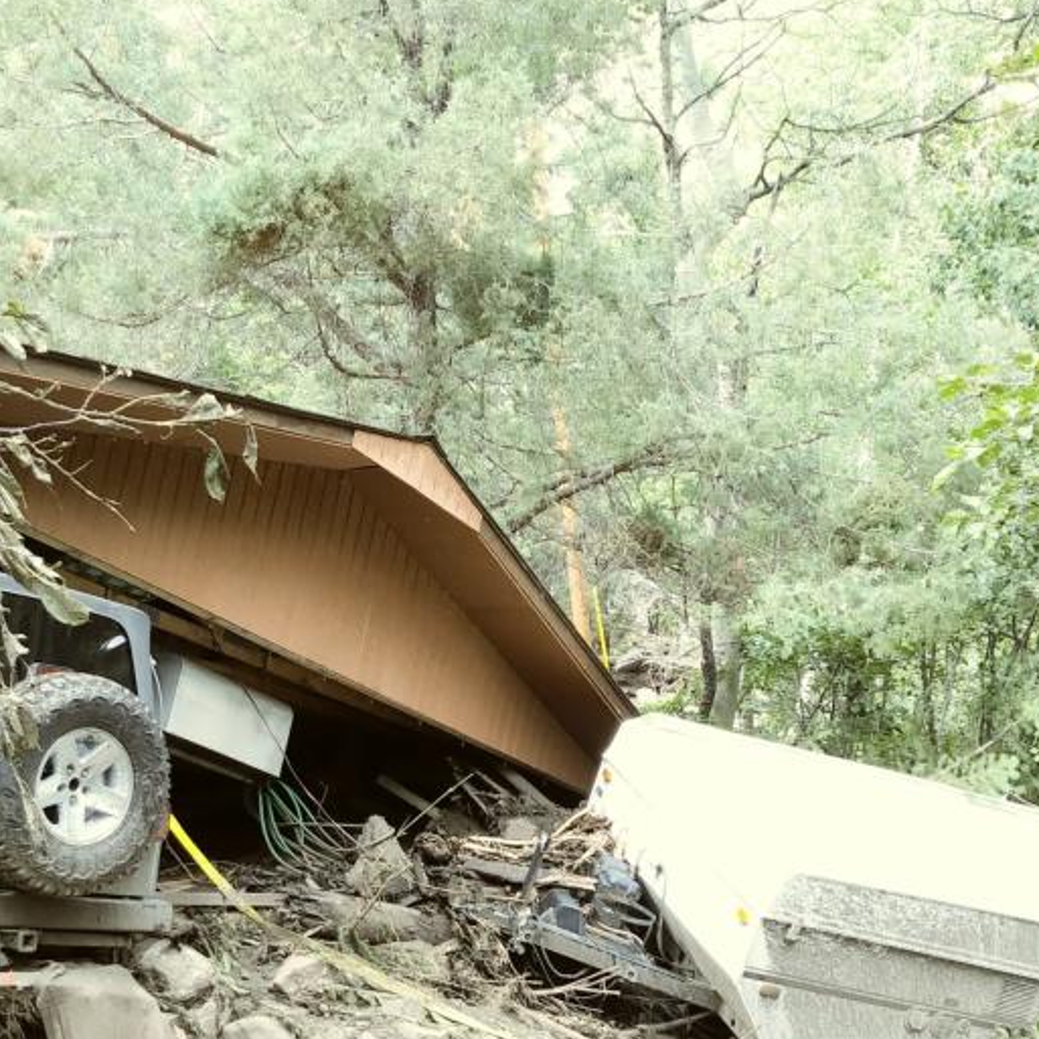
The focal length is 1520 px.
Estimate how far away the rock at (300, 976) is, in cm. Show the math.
Edges: (270, 983), (331, 983)
Real size ≈ 33.4 cm
Apparent size = 331 − 270 = 61 px
Depth = focal length × real size / apparent size = 1520 × 33.4 / 61 = 832.3 cm
